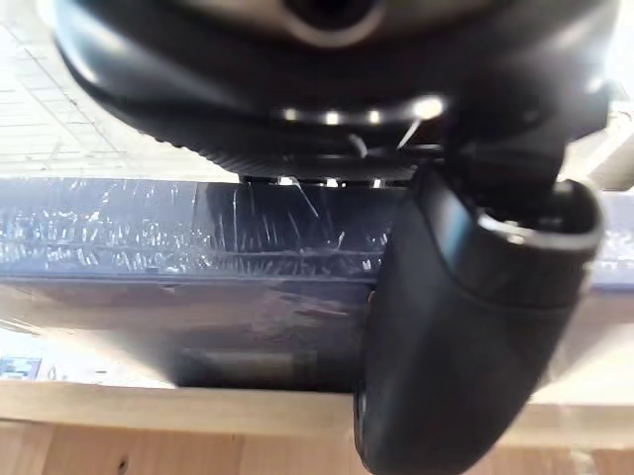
Compute the depth of pixel (344, 354) in camera coordinates. [cm] -> 8.3
Can you tell how much farther the camera is from pixel (607, 451) than from pixel (252, 347)? [cm] -> 3.5
Estimate the camera's range to pixel (38, 402). [cm] -> 9.6
Which one is farther, camera-wise: pixel (89, 402) or pixel (60, 208)? -> pixel (89, 402)
Camera distance of pixel (189, 390)? [cm] -> 9.2
